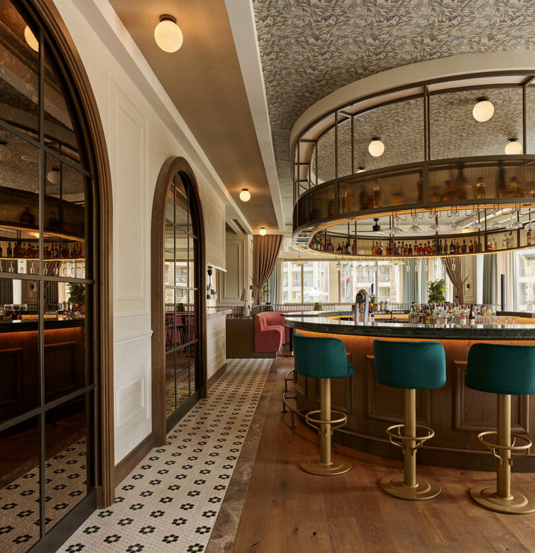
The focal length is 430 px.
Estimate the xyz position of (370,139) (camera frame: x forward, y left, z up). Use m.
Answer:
(5.42, -1.31, 1.74)

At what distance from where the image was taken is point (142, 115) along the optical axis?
359cm

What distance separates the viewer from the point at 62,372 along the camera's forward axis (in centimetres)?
240

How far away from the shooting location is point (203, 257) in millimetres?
5715

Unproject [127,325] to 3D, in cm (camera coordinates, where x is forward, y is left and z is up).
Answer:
(325, 106, -37)

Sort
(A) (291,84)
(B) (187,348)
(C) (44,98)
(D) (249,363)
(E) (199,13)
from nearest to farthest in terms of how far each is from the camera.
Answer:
(C) (44,98) < (E) (199,13) < (A) (291,84) < (B) (187,348) < (D) (249,363)

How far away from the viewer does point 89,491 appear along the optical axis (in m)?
2.70

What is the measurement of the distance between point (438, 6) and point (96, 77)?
2.39m

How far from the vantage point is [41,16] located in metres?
2.12

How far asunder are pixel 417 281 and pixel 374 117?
9903 millimetres

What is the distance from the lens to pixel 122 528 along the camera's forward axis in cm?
250

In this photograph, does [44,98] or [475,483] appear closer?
[44,98]

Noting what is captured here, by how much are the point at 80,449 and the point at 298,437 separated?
6.92 ft

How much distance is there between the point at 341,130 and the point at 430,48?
1635mm

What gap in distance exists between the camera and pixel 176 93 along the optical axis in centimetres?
381

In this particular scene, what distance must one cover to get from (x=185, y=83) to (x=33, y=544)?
3358 mm

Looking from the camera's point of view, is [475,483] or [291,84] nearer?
[475,483]

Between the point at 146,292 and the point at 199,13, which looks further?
the point at 146,292

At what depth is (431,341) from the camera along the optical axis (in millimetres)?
3244

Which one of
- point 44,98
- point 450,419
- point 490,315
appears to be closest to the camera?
point 44,98

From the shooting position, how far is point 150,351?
148 inches

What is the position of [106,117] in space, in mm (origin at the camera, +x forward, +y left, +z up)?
(2893, 1094, 1078)

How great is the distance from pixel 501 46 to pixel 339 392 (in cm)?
324
